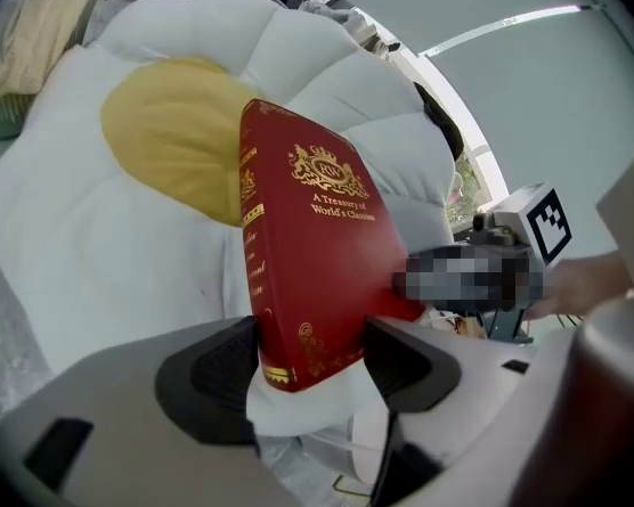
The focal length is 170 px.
distance camera the book seen at (313,258)
[A] 15.0 cm
[B] 10.1 cm
-> B
Is it the spot at pixel (301,360) or the spot at pixel (290,191) that's farther from the camera?
[A] the spot at pixel (301,360)
[B] the spot at pixel (290,191)
-> B
Checking: how far is the spot at pixel (202,202) from my camera right now?
[A] 17.4 cm
[B] 31.4 cm
-> A
How far away does the spot at pixel (251,154) sit from the point where this was shot?
[A] 5.6 cm
[B] 10.3 cm
[C] 18.7 cm
-> B
